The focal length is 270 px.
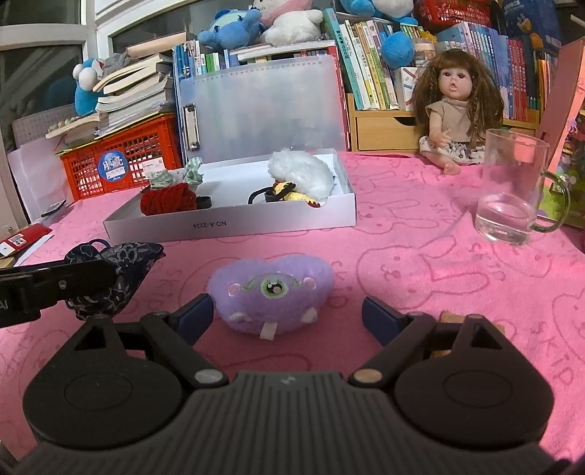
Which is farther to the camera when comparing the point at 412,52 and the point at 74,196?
the point at 74,196

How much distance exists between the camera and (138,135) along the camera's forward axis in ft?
1.698

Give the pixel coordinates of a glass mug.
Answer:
(512, 190)

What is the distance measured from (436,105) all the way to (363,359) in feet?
1.532

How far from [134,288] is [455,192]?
37.6 cm

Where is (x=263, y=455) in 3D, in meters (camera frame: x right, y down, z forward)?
(-0.004, 0.037, 0.034)

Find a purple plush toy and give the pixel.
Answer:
(272,289)

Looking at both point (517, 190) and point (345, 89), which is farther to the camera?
point (345, 89)

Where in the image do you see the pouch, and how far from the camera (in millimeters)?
(121,270), 151 millimeters

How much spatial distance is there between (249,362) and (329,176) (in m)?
0.246

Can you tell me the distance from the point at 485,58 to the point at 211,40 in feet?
2.112

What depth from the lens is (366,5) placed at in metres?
0.416

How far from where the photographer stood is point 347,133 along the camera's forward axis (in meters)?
0.513

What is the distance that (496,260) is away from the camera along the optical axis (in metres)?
0.186

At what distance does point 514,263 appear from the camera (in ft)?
0.577

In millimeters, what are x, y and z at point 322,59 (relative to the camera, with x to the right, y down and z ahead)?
(65, -340, 455)

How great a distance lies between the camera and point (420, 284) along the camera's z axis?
0.598 ft

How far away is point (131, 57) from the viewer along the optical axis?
461 mm

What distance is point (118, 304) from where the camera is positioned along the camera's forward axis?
0.477 feet

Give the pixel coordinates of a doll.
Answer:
(453, 110)

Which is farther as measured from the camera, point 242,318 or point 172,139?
point 172,139
